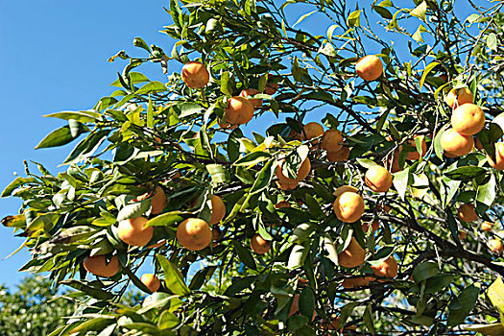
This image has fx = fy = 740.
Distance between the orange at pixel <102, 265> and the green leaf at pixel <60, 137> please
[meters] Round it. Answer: Approximately 0.26 meters
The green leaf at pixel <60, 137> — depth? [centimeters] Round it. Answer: Approximately 122 centimeters
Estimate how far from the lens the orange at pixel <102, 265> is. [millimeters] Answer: Approximately 1330 millimeters
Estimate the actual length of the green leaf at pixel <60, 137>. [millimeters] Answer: Approximately 92 millimeters
